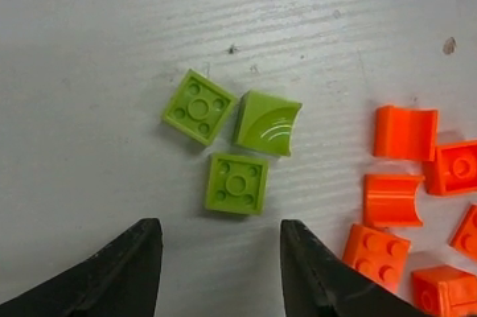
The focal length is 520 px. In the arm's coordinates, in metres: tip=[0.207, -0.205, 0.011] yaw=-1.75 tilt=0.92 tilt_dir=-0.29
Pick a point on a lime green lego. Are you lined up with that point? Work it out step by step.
Lime green lego: at (237, 176)
Where the gripper would land if lowered straight down: (225, 228)
Gap right in the image ~ 0.002 m
Gap up in the image ~ 0.016 m
Image right, in the arm's axes = (cos(yaw), sin(yaw)) = (cos(-1.75), sin(-1.75)) = (-0.178, -0.984)
Image up, in the arm's axes = (-sin(yaw), cos(yaw)) = (0.984, -0.178)
Move = gap right * image right + gap up * image up = 0.002 * (-0.178, -0.984) + 0.016 * (0.984, -0.178) = (0.015, -0.005) m
Target = tip + move = (0.207, -0.205) + (0.015, -0.005) = (0.222, -0.210) m
Length of the move = sqrt(0.015**2 + (-0.005)**2) = 0.016 m
Lined up (within 0.02 m)? 0.016 < 0.02, so yes
